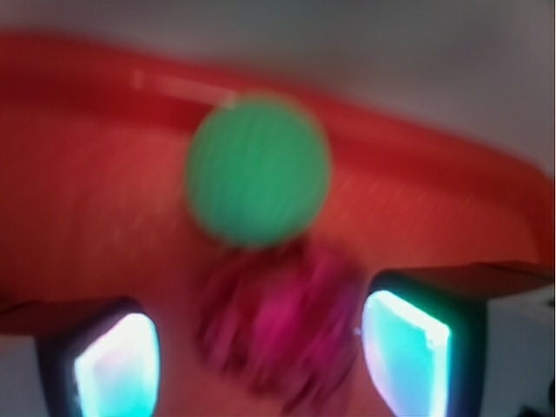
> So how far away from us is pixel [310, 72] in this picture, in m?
Roughly 0.113 m
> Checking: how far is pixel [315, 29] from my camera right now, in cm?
Roughly 11.5 cm
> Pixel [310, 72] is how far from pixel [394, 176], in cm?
Roughly 5.4 cm
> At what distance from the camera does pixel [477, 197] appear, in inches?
Roughly 4.9 in
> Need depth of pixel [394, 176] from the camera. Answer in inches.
Roughly 4.5 in
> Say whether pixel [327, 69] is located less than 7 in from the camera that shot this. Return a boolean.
True
